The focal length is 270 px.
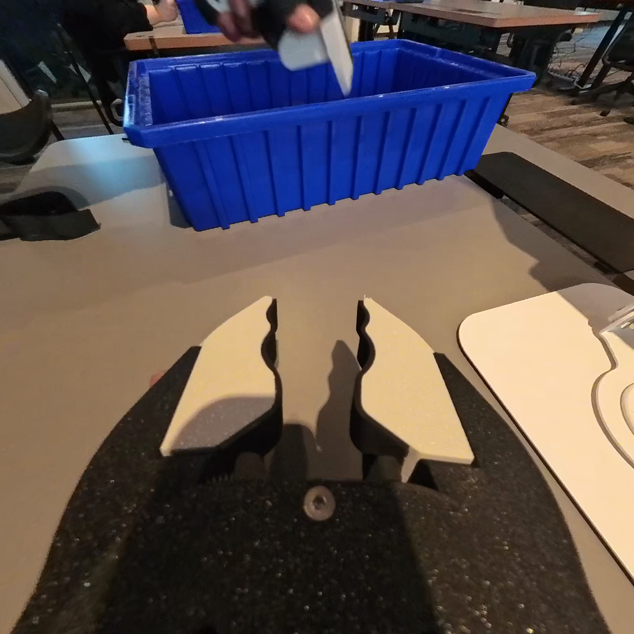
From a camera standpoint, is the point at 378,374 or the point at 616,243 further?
the point at 616,243

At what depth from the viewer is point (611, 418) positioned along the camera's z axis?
0.525ft

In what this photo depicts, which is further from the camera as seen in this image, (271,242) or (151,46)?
(151,46)

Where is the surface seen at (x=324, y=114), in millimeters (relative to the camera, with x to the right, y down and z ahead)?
(6, -181, 237)

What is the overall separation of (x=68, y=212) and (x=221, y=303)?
228 millimetres

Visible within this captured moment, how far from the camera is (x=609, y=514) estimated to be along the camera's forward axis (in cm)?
13.6

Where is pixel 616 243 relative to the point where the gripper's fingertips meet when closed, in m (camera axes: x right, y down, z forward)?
(0.306, -0.067, 0.128)

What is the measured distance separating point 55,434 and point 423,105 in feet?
1.338

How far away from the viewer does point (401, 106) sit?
0.259 metres

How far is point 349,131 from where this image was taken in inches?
10.49

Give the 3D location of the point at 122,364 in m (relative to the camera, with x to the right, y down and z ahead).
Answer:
(-0.141, 0.035, 0.193)

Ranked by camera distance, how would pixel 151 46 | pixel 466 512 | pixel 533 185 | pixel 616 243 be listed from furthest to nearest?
pixel 151 46
pixel 533 185
pixel 616 243
pixel 466 512

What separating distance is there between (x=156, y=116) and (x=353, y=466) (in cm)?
45.7

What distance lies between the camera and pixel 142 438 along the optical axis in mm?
64

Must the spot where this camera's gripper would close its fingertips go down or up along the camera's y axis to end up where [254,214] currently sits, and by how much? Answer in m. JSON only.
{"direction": "up", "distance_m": 0.104}

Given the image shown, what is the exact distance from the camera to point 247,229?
0.962ft

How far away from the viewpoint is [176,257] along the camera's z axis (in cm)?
26.5

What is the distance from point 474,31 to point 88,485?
260.3cm

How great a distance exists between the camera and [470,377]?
18.6 centimetres

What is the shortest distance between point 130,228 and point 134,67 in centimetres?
21.2

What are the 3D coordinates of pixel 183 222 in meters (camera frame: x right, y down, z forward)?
(-0.151, -0.108, 0.302)

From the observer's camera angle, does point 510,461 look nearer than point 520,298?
Yes

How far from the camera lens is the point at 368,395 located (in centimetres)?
7.7

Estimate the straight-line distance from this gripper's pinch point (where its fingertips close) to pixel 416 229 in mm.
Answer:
201

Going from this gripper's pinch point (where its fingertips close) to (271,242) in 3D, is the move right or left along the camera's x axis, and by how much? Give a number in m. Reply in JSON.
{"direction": "left", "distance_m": 0.048}

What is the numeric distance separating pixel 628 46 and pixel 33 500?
468.3 centimetres

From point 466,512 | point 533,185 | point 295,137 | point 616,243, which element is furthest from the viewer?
point 533,185
